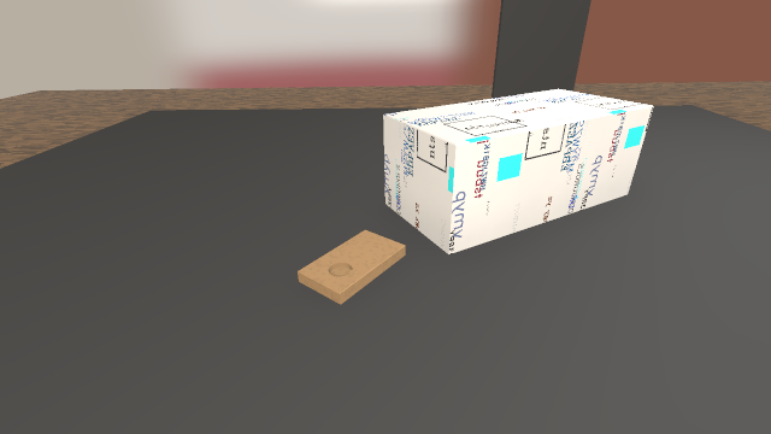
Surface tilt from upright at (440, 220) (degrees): 0
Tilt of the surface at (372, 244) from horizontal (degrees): 0
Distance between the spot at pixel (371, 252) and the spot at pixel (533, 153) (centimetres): 14.4
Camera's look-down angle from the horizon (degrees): 28
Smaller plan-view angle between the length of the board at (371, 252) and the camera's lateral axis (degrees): 52
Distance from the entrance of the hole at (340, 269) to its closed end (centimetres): 0.4
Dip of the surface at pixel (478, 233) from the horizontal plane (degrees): 90
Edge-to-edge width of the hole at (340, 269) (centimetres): 1.7
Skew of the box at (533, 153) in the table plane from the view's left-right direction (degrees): 28
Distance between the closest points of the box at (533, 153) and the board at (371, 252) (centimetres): 2.8
